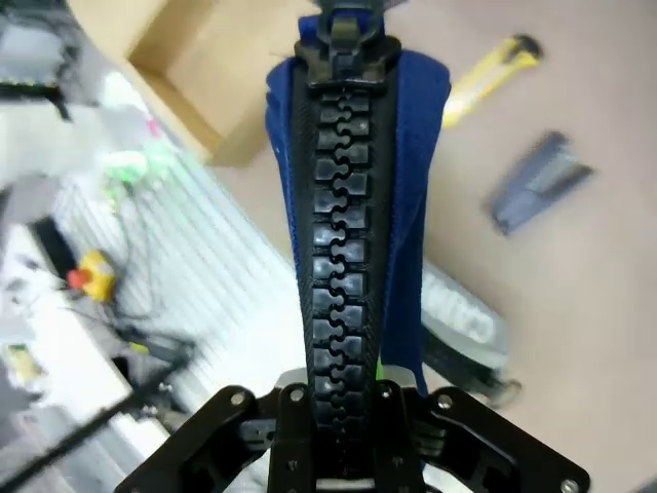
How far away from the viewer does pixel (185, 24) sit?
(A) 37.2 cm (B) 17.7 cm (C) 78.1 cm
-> (A)
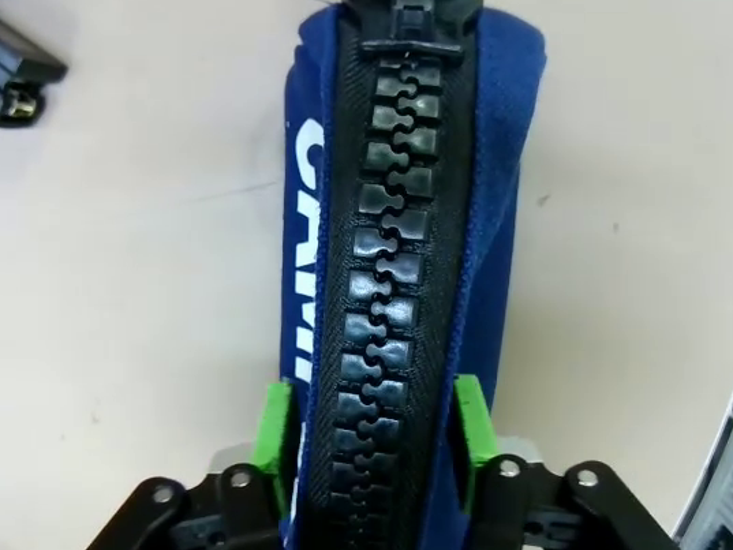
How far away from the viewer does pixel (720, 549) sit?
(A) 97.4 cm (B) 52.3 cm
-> (A)
